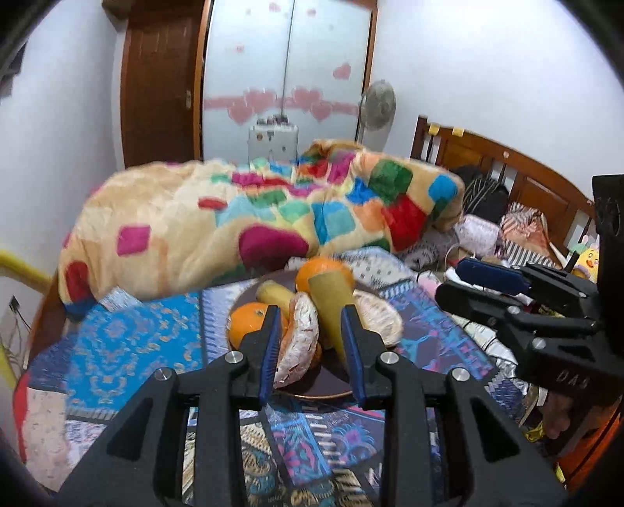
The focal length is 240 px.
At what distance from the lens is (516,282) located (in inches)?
4.75

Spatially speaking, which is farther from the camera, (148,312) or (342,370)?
(148,312)

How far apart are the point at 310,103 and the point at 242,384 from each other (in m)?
2.192

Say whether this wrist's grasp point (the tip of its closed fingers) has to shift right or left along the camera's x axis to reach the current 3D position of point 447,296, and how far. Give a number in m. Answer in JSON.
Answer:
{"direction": "right", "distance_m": 0.076}

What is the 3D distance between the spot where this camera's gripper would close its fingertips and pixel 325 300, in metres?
0.084

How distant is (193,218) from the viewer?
0.512 meters

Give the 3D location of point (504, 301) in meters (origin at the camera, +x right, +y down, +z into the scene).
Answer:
(0.099, 0.026, 0.093)

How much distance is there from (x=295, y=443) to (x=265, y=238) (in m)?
0.374

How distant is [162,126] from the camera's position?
1859mm

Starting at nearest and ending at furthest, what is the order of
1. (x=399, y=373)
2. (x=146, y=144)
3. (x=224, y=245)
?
1. (x=399, y=373)
2. (x=224, y=245)
3. (x=146, y=144)

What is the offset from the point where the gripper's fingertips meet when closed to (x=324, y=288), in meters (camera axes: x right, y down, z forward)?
(0.011, -0.001, 0.086)

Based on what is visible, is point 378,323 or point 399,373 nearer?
point 399,373

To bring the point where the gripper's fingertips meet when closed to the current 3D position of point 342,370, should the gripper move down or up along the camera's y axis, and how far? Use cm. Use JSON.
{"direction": "down", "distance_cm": 8.7}

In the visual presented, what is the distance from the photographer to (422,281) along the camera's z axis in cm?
60.1

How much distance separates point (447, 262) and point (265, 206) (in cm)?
63.5

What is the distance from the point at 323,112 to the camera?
1893mm

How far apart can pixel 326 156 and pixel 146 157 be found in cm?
211.4

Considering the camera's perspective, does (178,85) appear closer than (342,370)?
No

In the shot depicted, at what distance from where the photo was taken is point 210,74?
138.5 centimetres

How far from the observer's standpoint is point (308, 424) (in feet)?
0.578

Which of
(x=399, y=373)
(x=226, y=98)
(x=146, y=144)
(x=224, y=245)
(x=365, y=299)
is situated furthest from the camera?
(x=146, y=144)

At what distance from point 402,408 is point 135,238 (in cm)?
58.0

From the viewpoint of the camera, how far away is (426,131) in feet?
4.581

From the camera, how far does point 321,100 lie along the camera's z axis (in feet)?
5.972

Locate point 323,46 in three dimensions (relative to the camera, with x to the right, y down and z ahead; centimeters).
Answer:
(9.6, -178.0, 152.1)

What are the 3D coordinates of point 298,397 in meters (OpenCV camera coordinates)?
(-0.012, 0.126, 0.180)

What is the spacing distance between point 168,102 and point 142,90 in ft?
1.179
